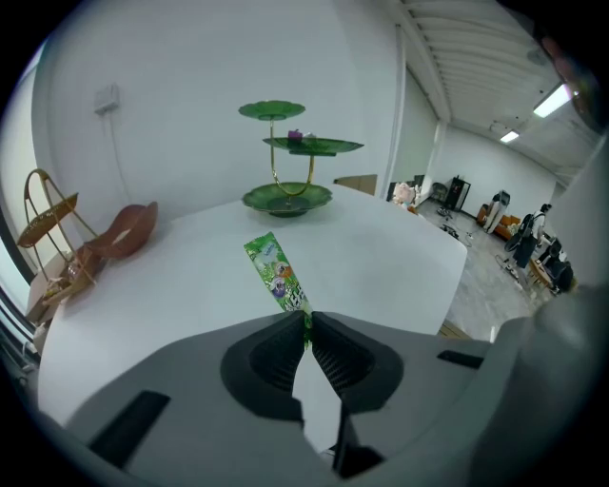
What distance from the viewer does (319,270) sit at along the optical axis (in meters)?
0.23

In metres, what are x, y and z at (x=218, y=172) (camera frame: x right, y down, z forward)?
(-0.357, -0.277, 0.496)

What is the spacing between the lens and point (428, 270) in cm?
21.8

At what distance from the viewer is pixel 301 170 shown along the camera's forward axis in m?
0.74

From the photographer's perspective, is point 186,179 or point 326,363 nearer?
point 326,363

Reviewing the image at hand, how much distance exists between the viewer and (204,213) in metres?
0.40

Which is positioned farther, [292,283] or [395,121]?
[395,121]

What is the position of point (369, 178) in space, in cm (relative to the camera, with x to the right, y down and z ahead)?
(56.3, -56.2, 116.9)

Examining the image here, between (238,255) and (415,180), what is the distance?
3822mm

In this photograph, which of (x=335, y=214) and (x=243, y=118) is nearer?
(x=335, y=214)

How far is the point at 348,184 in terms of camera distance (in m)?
1.02

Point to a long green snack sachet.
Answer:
(277, 271)

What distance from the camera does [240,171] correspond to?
21.70 inches

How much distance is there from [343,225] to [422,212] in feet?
12.73

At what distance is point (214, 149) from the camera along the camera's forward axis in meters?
0.44

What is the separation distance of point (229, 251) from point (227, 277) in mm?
68

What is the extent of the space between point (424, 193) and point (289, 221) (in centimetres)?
469.8

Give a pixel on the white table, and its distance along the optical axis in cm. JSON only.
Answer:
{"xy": [381, 262], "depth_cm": 24.0}

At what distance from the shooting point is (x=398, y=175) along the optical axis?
1968 mm
